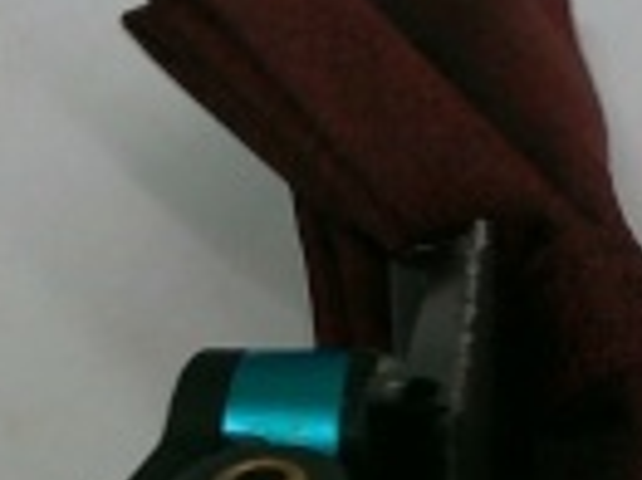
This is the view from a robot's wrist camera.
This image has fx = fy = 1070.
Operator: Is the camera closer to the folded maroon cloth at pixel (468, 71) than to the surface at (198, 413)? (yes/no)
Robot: no
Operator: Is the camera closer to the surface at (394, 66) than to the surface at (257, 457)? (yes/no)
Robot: no
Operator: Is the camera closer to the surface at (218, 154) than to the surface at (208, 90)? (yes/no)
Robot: no
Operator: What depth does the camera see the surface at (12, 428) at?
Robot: 12.7 centimetres
